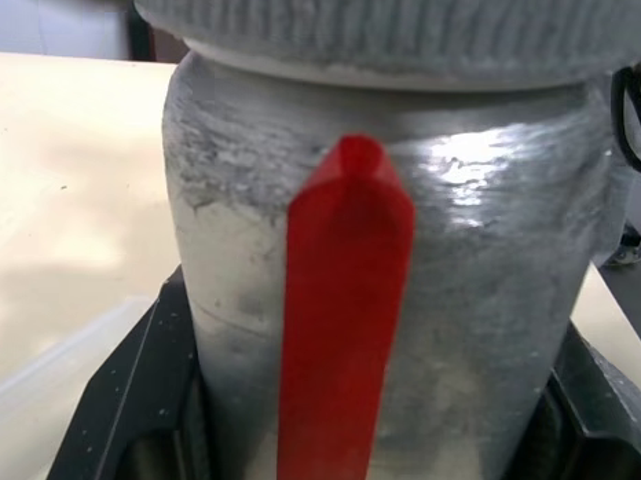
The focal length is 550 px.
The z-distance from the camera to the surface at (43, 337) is 26 centimetres.
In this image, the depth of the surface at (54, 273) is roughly 31 centimetres.
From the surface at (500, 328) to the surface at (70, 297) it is 28 centimetres.
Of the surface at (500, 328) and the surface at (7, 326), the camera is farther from the surface at (7, 326).
